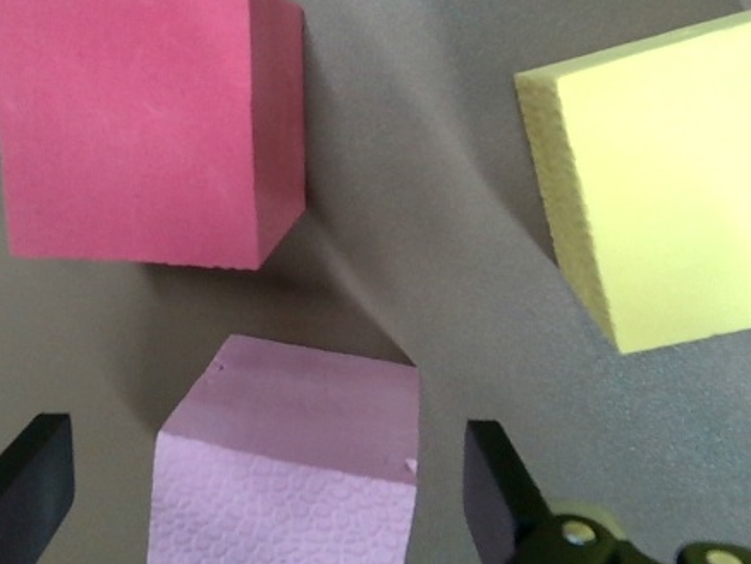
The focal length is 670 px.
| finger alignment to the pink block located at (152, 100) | left: 0.02 m / up: 0.09 m |
